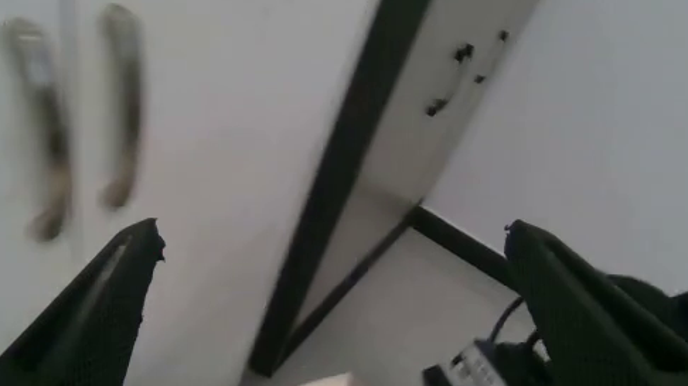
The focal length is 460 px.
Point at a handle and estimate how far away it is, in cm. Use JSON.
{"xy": [27, 40], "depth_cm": 20.3}
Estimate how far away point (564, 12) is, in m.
0.967
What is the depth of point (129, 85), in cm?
26.1
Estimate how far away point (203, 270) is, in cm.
42.7
